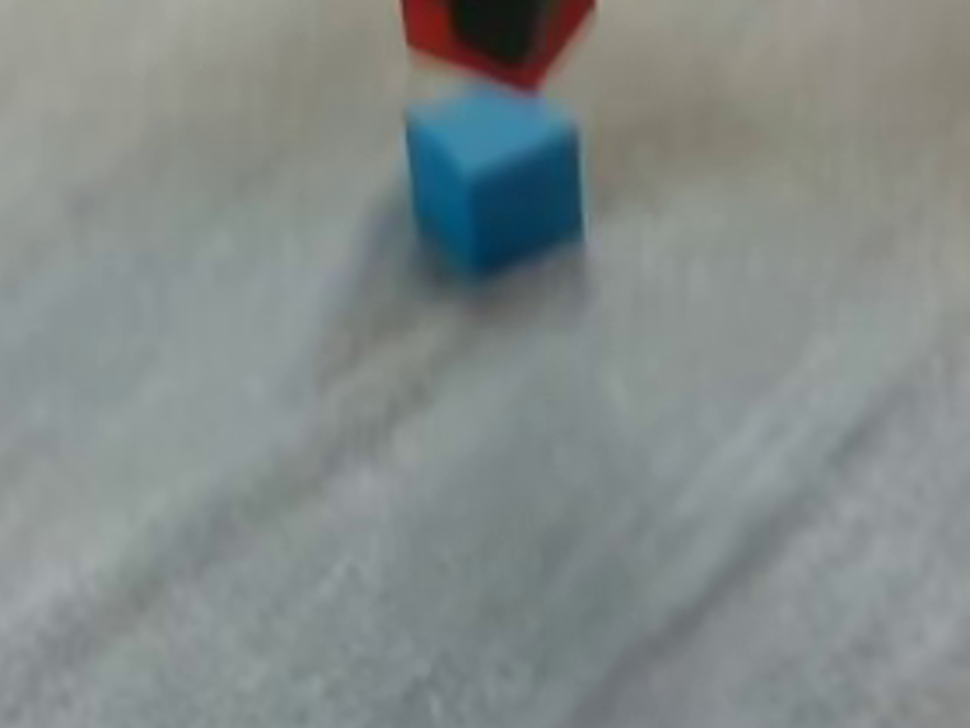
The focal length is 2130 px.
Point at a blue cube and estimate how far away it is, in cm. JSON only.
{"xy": [495, 166], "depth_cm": 63.3}
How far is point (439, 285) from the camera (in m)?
0.659
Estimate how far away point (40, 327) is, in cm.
65.4
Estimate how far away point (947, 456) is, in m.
0.601
